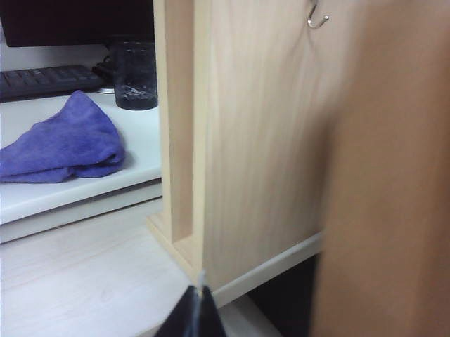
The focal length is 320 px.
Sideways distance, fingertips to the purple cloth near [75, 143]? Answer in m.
Left: 0.162 m.
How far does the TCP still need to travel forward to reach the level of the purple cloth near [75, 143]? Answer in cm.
About 25.2 cm.
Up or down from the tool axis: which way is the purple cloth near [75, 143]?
Down.
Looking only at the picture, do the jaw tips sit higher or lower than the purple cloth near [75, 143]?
Lower.
